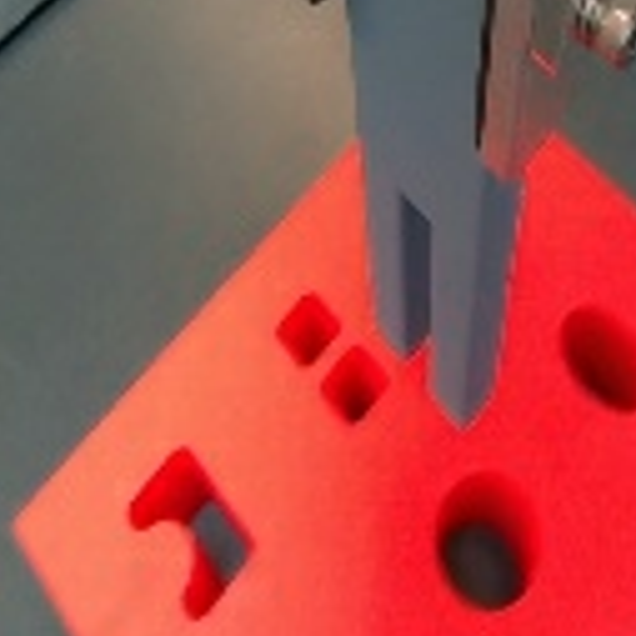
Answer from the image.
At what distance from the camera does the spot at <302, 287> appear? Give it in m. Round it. About 0.31 meters.
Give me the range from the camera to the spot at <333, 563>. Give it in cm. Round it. About 27 centimeters.
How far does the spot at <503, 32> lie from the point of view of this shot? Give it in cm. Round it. About 11 centimeters.
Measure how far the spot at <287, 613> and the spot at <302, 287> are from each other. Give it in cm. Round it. About 9 centimeters.
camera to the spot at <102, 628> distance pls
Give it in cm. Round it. About 27 centimeters.
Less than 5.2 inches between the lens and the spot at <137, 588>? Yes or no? No.
